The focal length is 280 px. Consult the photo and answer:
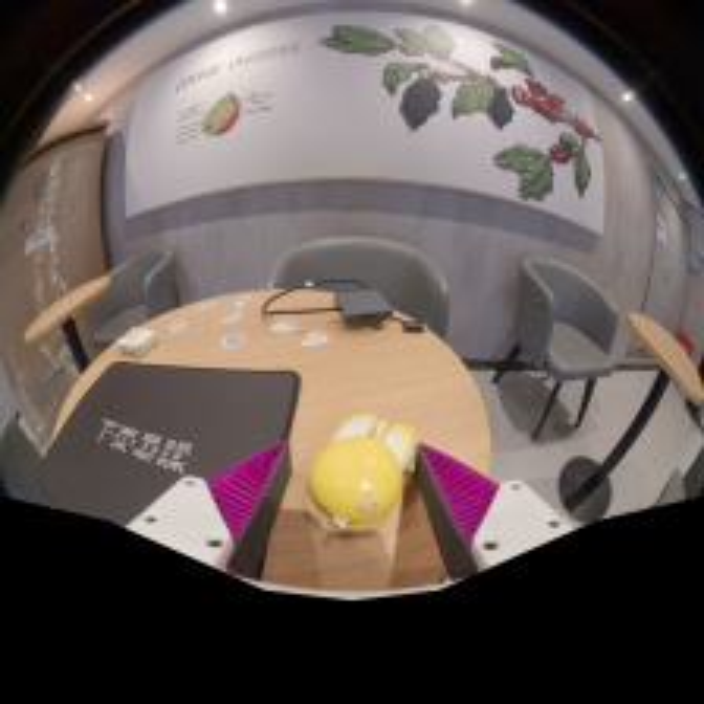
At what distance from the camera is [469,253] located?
1.25 m

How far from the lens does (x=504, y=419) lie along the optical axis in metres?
1.27

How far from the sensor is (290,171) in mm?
1061

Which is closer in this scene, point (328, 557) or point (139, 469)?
point (328, 557)

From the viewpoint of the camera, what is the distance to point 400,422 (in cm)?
23.6

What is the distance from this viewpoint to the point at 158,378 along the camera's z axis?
0.873 feet

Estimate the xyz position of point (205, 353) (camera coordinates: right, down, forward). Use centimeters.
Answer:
(-19.0, 0.3, 32.2)

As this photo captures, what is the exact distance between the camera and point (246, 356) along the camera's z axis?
317 millimetres

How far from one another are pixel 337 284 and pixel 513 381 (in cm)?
125.7

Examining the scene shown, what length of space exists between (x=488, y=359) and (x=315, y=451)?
5.441ft

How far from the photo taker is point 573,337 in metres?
1.10

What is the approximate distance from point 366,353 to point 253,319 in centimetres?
19.3

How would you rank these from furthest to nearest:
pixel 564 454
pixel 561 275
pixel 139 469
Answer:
pixel 561 275, pixel 564 454, pixel 139 469

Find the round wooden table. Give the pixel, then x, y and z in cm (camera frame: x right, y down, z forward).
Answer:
(410, 372), at (6.4, 2.4, 30.0)

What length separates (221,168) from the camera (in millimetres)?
1034

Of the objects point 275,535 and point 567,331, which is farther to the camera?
point 567,331

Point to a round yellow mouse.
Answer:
(353, 479)

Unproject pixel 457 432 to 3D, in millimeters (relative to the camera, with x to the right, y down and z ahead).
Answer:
(93, 72, 225)

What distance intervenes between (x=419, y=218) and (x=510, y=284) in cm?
63.2

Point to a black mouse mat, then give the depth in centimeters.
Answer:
(174,410), 22.8 centimeters
